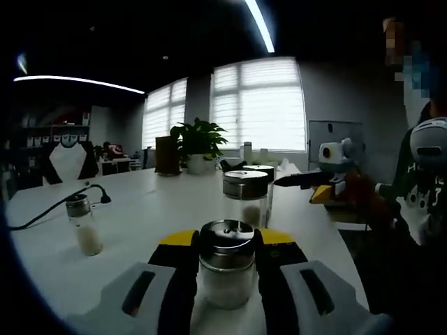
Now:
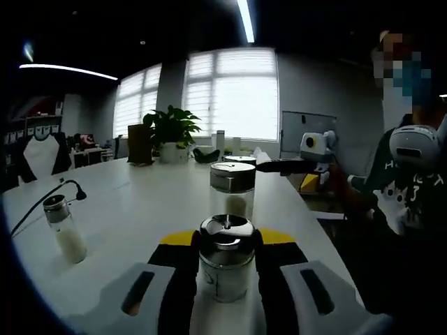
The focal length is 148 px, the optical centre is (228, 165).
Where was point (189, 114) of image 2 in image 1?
[215, 126]
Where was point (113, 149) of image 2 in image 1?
[142, 159]
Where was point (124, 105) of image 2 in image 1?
[152, 118]
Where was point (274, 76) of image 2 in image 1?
[298, 85]
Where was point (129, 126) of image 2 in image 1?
[156, 138]
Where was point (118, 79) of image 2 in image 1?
[145, 92]
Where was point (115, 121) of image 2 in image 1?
[144, 133]
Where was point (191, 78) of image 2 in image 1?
[217, 91]
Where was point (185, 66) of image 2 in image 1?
[210, 79]
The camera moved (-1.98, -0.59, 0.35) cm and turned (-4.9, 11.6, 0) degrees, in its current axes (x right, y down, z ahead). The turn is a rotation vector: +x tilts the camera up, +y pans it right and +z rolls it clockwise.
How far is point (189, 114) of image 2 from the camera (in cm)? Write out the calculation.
Match in image 1: (215, 126)
Lens distortion: small
Corrected for the turn = (215, 126) rotated by (4.9, -11.6, 0) degrees = (183, 110)
Disparity in x = 183 - 189 = -6 px, too small to triangulate
Depth: about 87.0 cm
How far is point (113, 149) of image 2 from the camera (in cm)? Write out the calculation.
Match in image 1: (142, 159)
Lens distortion: too large to triangulate
Depth: about 151.4 cm
